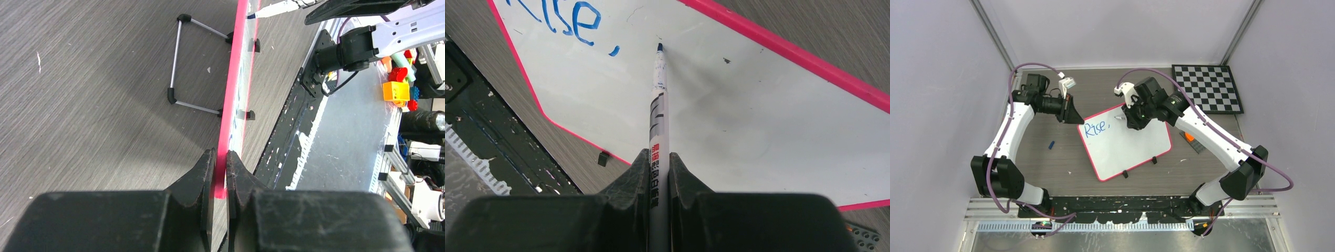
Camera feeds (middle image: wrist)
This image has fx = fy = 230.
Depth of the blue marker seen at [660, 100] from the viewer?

It's about 12.4 cm away.

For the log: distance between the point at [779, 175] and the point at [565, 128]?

My estimate is 31.0 cm.

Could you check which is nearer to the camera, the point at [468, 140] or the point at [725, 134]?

Pretty sure it's the point at [725, 134].

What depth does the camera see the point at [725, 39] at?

Around 12.8 cm.

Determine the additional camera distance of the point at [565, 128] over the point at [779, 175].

Around 14.4 cm, I think.

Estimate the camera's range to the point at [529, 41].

Estimated at 20.5 cm.

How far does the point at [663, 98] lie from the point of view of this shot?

Around 12.4 cm.

